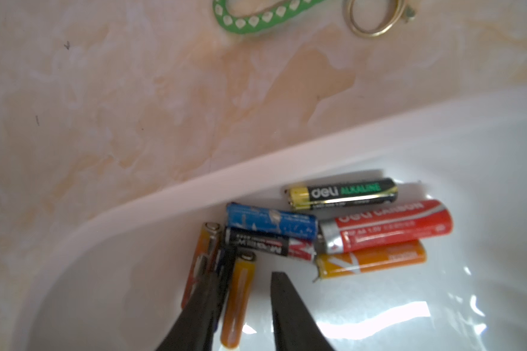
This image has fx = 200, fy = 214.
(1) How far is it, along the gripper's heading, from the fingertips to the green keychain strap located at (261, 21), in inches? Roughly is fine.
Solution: Roughly 2 in.
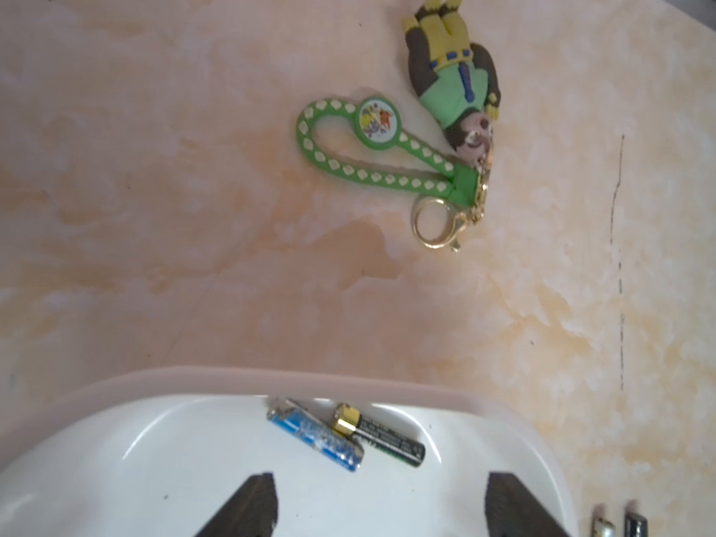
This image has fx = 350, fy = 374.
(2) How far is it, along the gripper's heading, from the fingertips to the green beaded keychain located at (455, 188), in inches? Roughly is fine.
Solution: Roughly 4 in.
